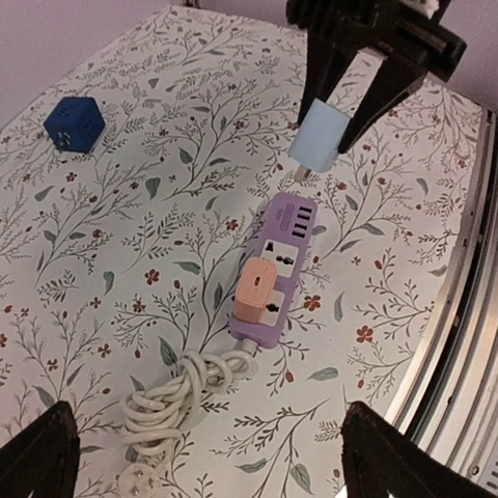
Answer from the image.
[request] to get to the light blue plug, which way does the gripper go and how far on each axis
Tell me briefly.
[reply] Looks like 2.7 in to the right, 2.4 in up and 6.0 in forward.
